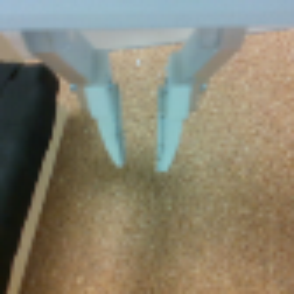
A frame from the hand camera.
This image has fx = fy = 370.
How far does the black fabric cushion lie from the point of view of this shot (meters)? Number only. 0.199
